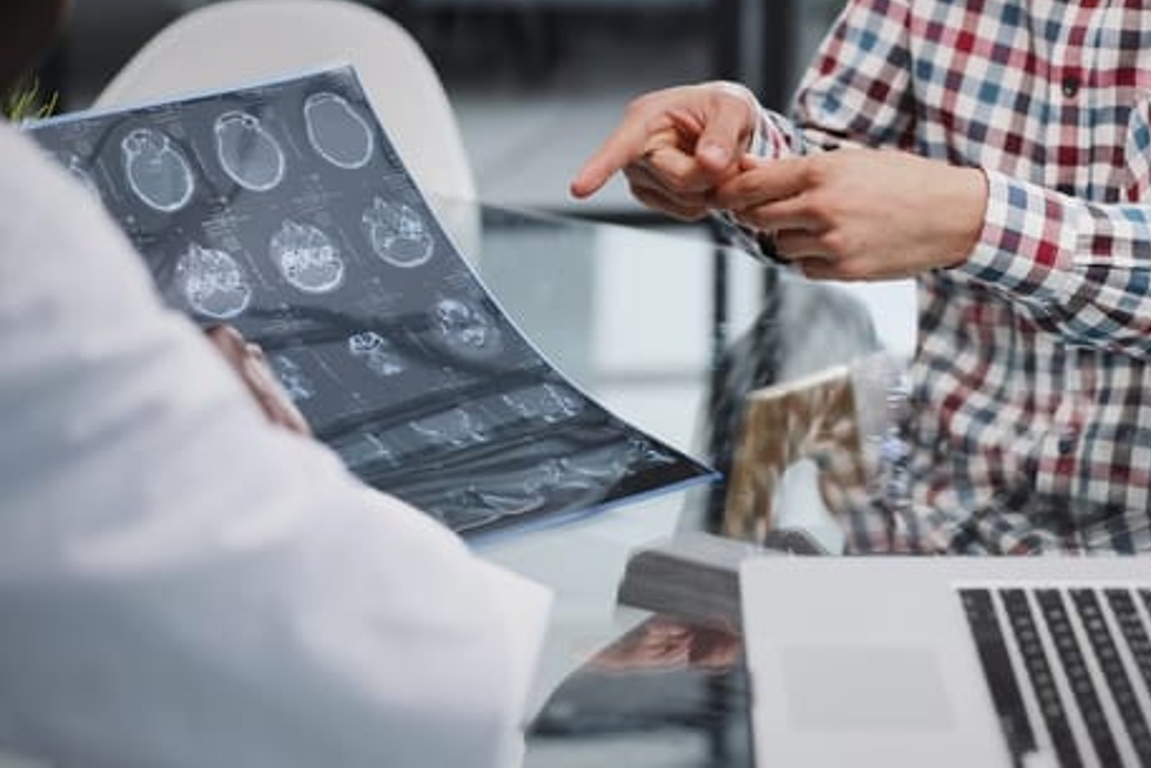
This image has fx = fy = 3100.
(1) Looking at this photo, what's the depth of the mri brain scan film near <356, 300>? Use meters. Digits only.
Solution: 1.75
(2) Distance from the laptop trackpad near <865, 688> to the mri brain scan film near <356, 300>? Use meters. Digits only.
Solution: 0.46
